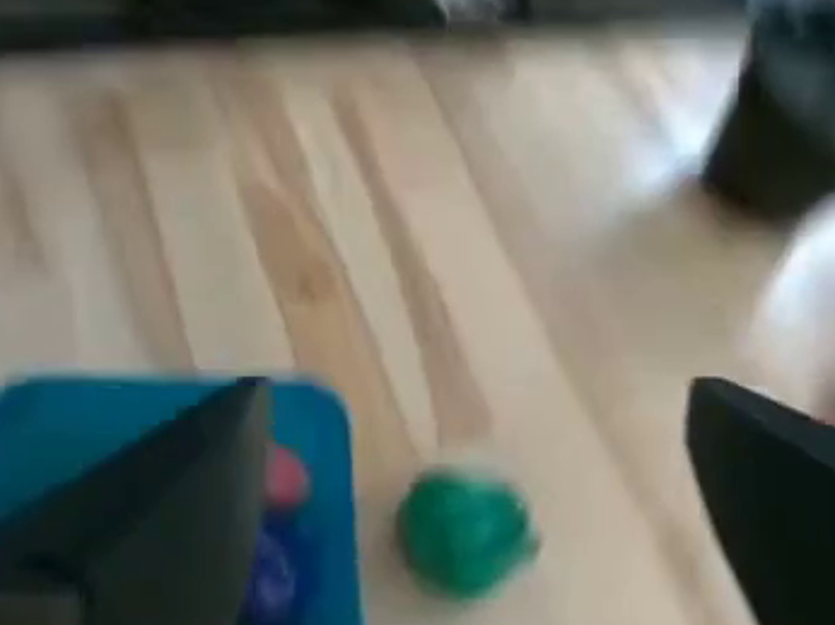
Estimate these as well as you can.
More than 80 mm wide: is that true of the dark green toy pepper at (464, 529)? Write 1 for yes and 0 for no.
0
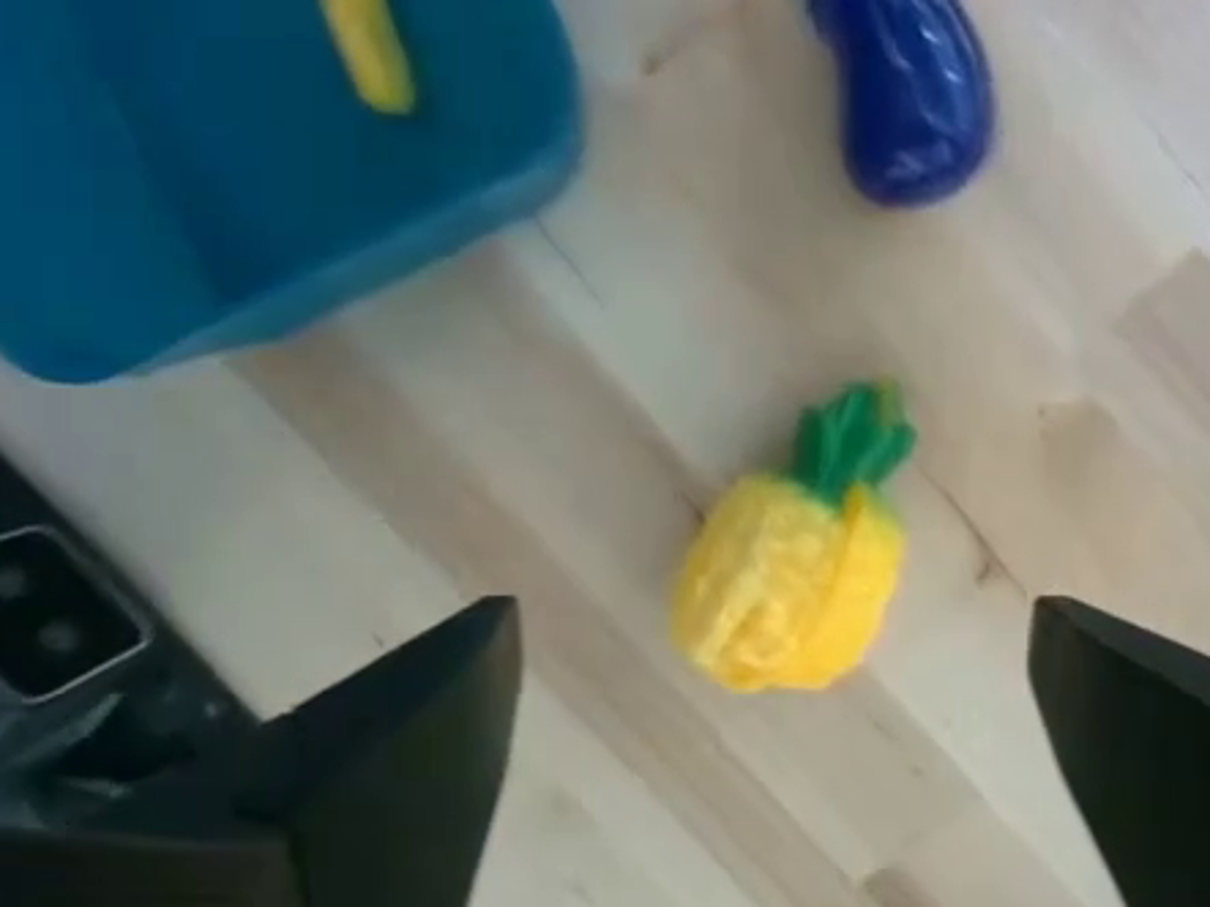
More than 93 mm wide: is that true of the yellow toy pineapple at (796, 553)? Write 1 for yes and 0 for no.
0
